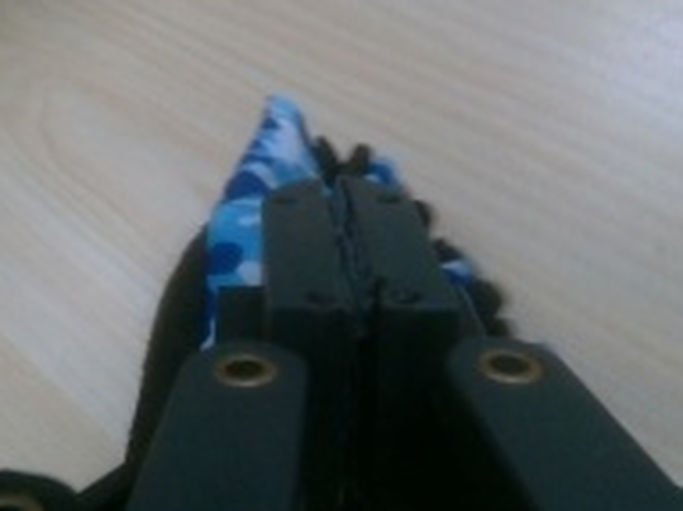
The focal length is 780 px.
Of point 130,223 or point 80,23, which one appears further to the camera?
point 80,23

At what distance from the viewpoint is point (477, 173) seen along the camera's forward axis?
0.233 m

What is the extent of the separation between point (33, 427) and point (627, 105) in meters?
0.196

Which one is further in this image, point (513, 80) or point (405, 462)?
point (513, 80)

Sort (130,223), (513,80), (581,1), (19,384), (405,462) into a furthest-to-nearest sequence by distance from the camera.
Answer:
1. (581,1)
2. (513,80)
3. (130,223)
4. (19,384)
5. (405,462)

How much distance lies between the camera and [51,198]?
0.227 meters

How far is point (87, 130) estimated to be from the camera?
242 mm

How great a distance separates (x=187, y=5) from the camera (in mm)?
275

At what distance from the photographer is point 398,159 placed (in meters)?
0.236

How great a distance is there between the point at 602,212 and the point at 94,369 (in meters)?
0.145

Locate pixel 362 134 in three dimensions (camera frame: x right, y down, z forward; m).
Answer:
(0.006, -0.038, 0.241)

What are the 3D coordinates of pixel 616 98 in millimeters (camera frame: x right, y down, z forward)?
(86, -50, 251)

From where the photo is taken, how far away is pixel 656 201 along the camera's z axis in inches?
9.01

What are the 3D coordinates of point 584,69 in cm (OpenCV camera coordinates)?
(7.8, -6.1, 25.8)

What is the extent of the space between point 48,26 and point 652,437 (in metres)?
0.231

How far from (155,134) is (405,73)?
8.4 cm

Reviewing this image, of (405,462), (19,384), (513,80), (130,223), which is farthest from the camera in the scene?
(513,80)

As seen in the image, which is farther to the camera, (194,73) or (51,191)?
(194,73)

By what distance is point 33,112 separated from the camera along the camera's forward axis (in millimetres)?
246

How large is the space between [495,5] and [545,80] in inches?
1.54

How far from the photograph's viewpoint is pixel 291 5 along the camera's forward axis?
0.904ft

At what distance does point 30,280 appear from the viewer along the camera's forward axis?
21.1cm

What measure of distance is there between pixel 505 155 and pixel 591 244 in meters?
0.037
